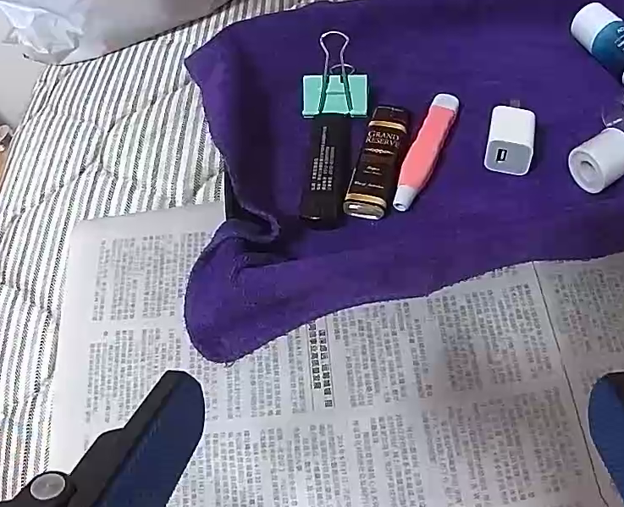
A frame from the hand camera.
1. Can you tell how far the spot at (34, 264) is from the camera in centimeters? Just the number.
31.1
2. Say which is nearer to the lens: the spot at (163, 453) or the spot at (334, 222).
spot at (163, 453)
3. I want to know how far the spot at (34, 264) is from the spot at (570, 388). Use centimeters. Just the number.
32.5
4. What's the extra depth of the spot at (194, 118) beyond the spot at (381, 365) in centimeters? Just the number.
10.7
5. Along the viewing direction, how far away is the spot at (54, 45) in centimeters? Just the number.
39.3
